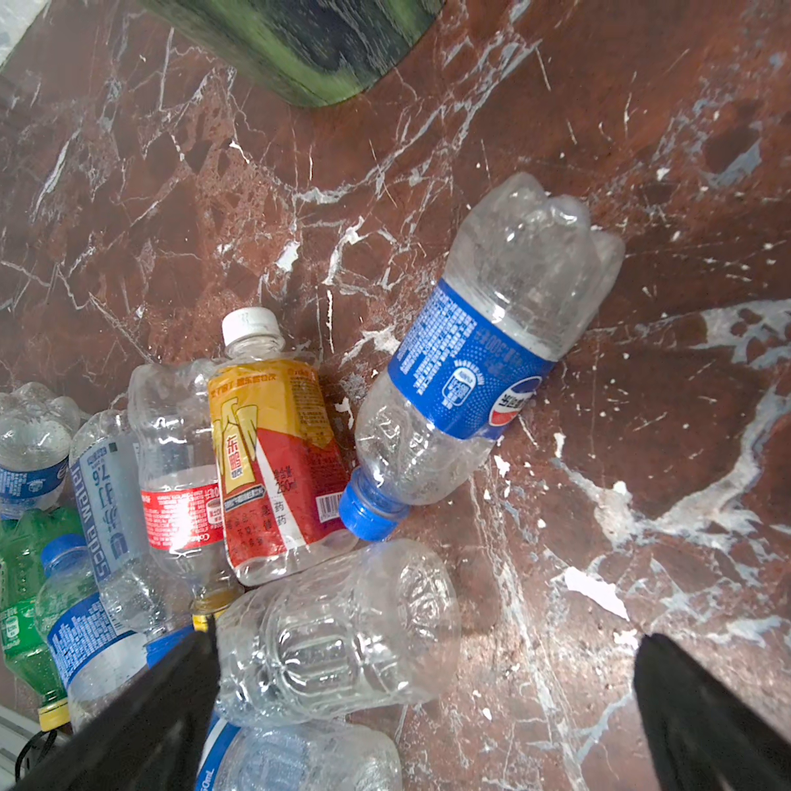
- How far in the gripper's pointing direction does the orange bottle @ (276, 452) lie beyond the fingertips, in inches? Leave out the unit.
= 4.7
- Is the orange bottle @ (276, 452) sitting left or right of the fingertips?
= left
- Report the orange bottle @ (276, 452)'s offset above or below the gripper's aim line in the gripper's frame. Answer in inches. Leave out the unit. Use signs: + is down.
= 1.2
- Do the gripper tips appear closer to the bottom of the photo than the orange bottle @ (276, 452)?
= yes
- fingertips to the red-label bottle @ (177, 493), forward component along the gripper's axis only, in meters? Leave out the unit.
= 0.139
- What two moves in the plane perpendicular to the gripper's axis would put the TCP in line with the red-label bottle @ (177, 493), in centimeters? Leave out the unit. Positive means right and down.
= -13.2, 6.7
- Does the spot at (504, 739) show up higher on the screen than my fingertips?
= no
